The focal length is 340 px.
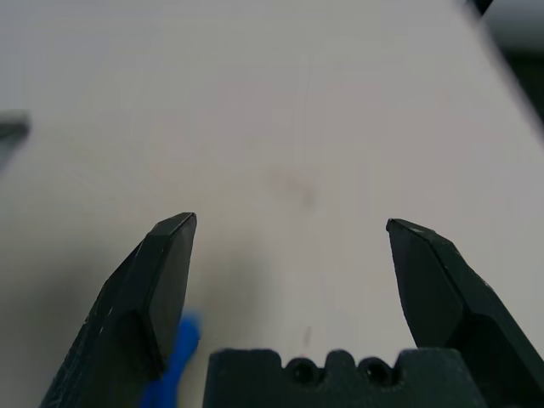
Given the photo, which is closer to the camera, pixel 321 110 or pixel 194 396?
pixel 194 396

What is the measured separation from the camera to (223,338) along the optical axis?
0.187 metres

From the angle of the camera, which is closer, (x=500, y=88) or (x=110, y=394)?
(x=110, y=394)

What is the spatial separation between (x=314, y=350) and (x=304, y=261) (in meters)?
0.053

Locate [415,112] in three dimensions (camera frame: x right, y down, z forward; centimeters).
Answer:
(12.9, -8.0, 29.0)

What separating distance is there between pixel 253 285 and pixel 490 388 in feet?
0.471

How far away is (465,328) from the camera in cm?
7.5

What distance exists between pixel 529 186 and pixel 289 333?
22.5cm

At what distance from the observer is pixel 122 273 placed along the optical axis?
0.083 meters

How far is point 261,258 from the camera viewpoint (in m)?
0.212

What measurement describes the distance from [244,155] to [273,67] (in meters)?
0.102

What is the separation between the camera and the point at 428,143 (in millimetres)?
275

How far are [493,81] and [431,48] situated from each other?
0.067 metres

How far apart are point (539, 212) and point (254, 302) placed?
0.226 m

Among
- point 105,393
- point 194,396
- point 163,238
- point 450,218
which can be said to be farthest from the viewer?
point 450,218

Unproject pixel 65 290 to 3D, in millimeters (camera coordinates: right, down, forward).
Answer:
(-112, 48, 184)

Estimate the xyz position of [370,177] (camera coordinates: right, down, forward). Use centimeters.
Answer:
(7.8, -2.0, 25.3)

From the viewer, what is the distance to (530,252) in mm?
234

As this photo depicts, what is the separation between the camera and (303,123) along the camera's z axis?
0.893ft

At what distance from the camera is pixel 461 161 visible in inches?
10.58

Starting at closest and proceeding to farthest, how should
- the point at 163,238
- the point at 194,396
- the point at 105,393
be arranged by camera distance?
the point at 105,393 < the point at 163,238 < the point at 194,396

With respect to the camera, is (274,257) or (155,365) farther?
(274,257)

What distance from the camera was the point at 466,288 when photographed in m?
0.078
